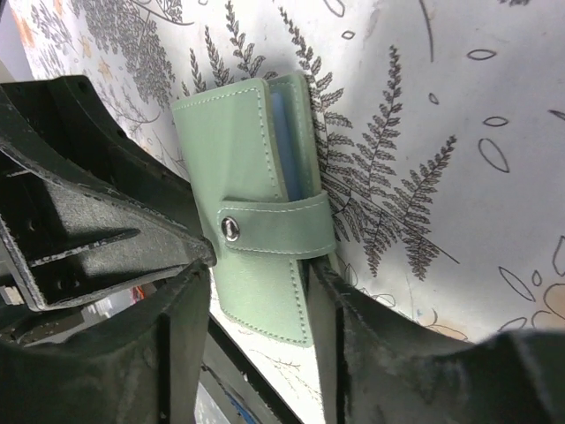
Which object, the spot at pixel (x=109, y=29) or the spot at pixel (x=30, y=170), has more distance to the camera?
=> the spot at pixel (x=109, y=29)
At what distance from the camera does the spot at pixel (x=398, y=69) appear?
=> around 0.103 m
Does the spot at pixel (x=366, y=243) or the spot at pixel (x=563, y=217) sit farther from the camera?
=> the spot at pixel (x=366, y=243)
